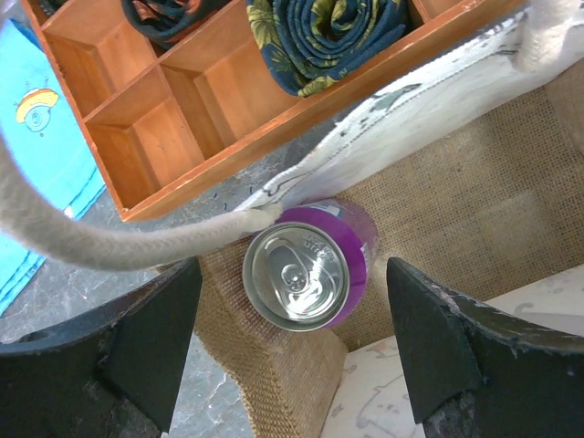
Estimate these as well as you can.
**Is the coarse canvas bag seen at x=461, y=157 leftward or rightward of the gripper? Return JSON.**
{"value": "right"}

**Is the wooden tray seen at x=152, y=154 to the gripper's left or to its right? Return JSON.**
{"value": "left"}

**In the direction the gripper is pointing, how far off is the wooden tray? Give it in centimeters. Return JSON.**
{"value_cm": 16.8}

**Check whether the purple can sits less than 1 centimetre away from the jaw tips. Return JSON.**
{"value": false}

